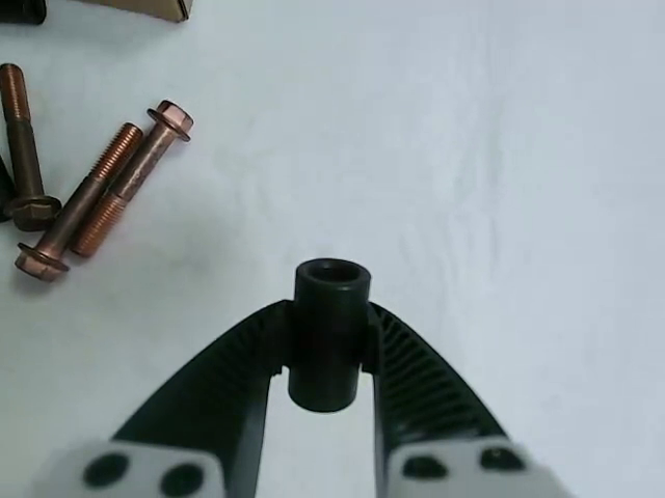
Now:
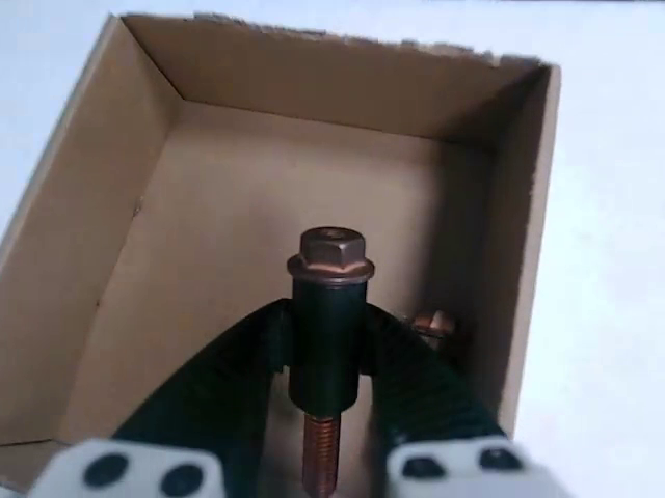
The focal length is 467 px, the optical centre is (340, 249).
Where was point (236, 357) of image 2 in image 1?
on the gripper
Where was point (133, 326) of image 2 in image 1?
out of view
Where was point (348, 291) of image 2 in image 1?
moved
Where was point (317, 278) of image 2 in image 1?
moved
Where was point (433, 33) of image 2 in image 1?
out of view
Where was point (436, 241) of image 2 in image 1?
out of view
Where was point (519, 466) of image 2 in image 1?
on the gripper
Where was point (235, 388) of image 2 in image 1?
on the gripper
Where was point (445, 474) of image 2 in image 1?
on the gripper
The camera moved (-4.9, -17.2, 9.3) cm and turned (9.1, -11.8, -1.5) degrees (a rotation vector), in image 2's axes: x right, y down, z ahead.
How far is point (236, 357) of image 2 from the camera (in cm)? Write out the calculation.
Same point in image 1: it moves with the camera, so can't triangulate
Estimated depth ≈ 10.8 cm
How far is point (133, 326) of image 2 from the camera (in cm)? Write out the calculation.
Same point in image 1: out of view, so can't triangulate
Estimated depth ≈ 18.3 cm
